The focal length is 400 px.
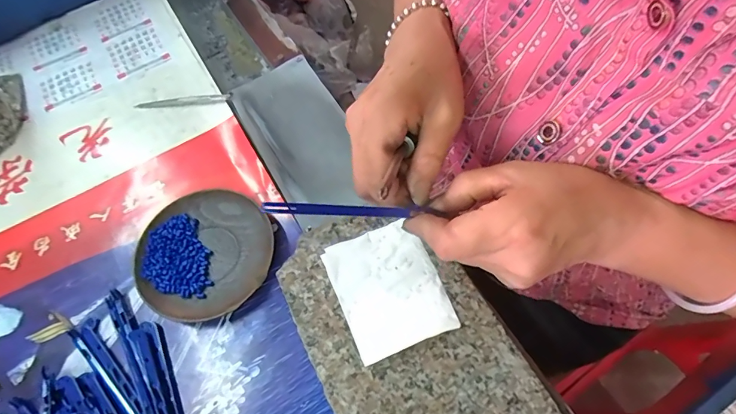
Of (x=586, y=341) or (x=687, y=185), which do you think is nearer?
(x=687, y=185)

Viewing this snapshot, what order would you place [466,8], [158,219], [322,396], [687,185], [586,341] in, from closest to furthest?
[687,185]
[466,8]
[322,396]
[158,219]
[586,341]

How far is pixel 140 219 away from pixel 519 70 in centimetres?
34.4

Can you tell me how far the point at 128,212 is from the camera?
0.378 metres

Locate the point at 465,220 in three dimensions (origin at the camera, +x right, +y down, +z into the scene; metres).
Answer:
(0.052, 0.007, 0.214)

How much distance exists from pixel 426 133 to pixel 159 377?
0.266 meters

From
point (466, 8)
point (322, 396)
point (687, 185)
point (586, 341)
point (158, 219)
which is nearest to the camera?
point (687, 185)

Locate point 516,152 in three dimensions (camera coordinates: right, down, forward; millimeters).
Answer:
(102, -38, 278)

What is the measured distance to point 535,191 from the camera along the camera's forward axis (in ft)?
0.702

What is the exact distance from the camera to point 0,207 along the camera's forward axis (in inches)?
15.46

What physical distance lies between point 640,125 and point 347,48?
1.188 meters

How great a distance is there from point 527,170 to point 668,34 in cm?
9.0

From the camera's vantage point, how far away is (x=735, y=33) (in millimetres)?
178

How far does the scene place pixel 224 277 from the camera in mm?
341

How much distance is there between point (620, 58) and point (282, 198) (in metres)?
0.274

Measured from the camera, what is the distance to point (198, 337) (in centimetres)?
32.5

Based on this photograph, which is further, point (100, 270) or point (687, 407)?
point (687, 407)

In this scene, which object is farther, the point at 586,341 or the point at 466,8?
the point at 586,341

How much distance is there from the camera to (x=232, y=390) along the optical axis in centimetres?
30.6

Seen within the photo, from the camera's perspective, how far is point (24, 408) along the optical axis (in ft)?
0.995

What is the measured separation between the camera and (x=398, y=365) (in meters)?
0.286

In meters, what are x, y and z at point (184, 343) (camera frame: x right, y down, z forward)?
(-0.148, 0.110, 0.325)

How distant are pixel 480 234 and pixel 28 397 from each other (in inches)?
14.34
